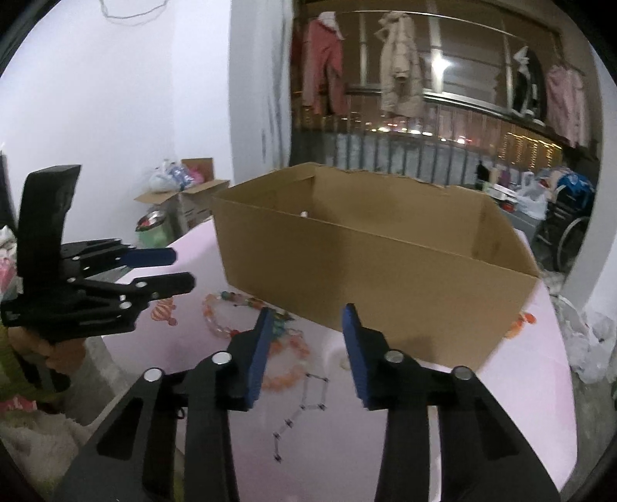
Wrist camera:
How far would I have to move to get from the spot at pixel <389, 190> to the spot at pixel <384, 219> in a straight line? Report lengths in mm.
49
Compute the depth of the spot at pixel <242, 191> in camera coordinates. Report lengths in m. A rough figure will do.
0.27
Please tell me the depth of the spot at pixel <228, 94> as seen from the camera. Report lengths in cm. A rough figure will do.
104
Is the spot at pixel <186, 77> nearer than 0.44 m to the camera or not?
no
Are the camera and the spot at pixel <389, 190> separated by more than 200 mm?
yes
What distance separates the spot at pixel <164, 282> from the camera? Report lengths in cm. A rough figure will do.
16
